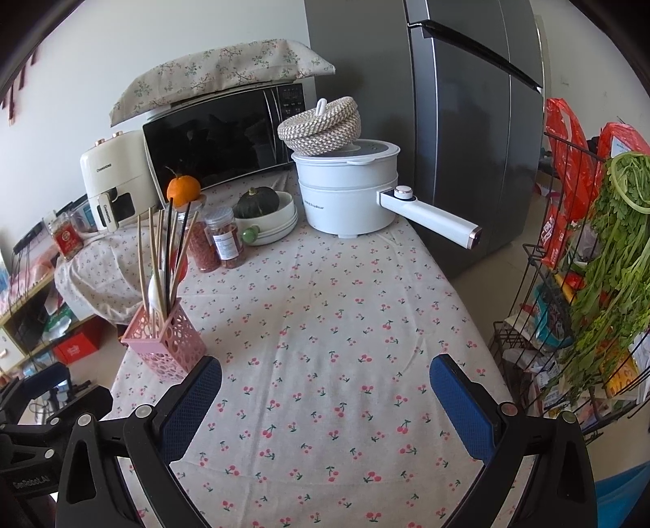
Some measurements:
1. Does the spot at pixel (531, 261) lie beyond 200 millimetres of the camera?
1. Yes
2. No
1
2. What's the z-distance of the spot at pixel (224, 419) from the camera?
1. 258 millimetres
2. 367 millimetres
1
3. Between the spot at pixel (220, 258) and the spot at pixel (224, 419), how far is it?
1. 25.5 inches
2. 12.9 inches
2
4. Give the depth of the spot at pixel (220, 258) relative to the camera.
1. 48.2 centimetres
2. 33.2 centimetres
1
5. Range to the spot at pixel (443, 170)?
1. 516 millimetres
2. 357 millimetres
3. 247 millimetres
1
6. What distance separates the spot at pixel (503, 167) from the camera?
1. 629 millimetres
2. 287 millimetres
1
